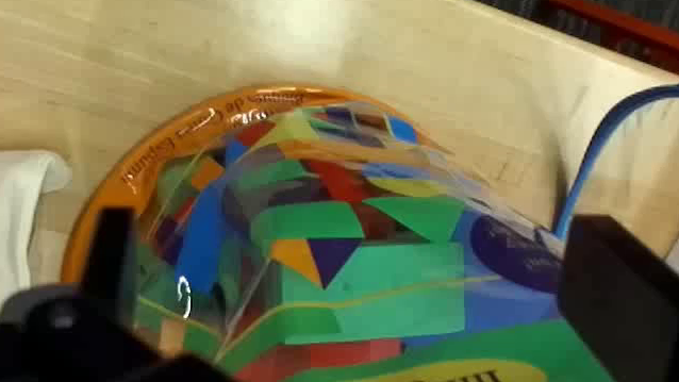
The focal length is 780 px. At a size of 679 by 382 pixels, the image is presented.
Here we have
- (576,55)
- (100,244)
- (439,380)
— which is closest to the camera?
(100,244)

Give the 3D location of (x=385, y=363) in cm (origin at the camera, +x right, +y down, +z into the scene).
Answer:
(1.4, 5.5, 25.8)

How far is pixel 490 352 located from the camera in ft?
0.858

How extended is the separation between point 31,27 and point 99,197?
107mm

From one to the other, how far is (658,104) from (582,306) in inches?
18.30

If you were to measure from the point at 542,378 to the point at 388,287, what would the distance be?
0.060 meters

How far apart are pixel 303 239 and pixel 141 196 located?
0.565 feet

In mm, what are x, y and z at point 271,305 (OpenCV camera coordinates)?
(-24, 41, 279)

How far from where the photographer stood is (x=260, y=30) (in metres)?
0.456

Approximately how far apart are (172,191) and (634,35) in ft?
4.221

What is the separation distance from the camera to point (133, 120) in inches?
17.65

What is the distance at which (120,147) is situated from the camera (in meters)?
0.451

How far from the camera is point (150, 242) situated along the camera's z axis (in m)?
0.406

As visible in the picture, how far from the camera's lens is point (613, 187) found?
600mm

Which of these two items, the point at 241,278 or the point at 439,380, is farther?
the point at 241,278

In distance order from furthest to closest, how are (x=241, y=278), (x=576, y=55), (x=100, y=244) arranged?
(x=576, y=55) → (x=241, y=278) → (x=100, y=244)

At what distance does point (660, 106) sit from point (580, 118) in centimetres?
6.4

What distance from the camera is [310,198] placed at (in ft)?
1.072

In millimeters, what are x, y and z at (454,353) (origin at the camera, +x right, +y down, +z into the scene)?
(36, 52, 261)

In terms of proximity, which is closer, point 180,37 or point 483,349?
point 483,349

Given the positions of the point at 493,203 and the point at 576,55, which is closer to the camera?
the point at 493,203

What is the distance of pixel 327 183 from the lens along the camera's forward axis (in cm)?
33.9

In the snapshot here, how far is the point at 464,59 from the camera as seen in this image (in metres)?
0.514
